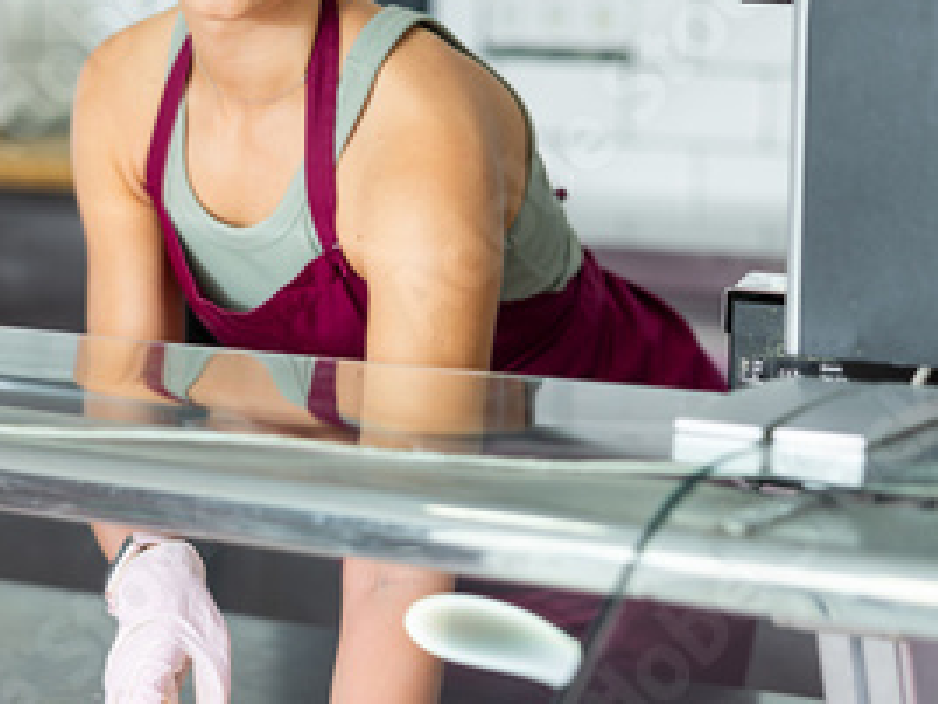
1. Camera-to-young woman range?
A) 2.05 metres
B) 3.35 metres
A
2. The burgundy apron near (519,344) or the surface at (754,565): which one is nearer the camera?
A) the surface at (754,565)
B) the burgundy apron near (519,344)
A
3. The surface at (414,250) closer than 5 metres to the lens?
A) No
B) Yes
B
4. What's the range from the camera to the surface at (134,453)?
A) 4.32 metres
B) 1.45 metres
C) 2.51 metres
B
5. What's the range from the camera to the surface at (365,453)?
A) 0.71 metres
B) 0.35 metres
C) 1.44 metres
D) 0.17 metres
C
